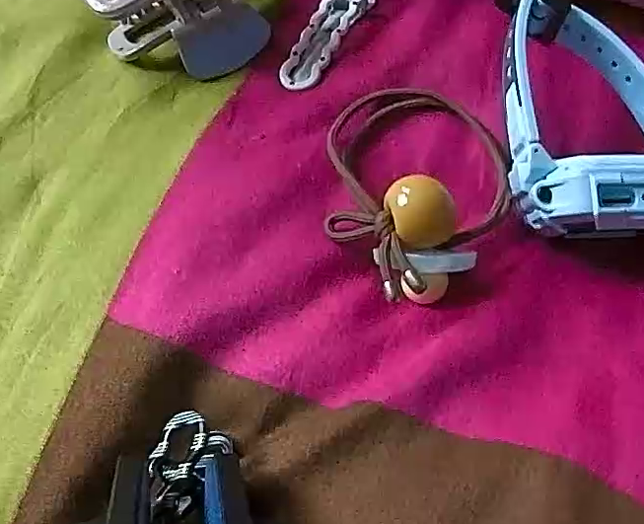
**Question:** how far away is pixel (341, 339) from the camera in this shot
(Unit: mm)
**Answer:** 136 mm

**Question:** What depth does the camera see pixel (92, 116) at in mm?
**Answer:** 184 mm

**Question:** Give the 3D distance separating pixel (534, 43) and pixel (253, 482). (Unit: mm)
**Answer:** 166 mm

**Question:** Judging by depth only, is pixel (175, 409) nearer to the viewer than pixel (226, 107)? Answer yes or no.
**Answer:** yes

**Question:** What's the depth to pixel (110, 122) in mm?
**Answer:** 182 mm

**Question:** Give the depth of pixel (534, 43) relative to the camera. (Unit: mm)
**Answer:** 191 mm

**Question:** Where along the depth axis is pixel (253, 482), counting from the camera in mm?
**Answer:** 116 mm

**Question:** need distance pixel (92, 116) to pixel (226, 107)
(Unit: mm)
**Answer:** 44 mm

